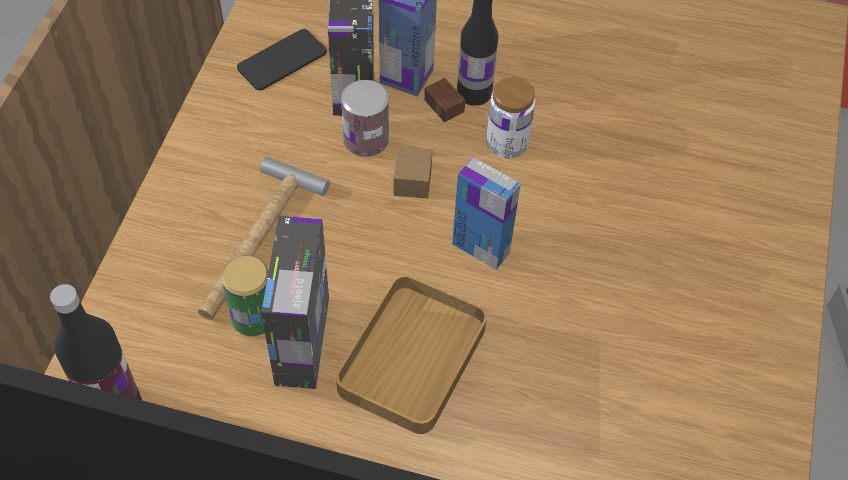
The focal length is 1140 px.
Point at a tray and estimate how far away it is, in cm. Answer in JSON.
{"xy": [411, 353], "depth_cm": 163.7}
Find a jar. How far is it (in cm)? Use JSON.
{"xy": [510, 117], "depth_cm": 175.2}
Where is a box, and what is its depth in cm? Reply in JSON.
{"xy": [485, 212], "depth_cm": 162.6}
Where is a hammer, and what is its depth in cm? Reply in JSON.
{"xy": [267, 219], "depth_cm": 173.5}
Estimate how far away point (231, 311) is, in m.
1.606
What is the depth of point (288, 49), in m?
1.953
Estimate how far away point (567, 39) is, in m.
1.994
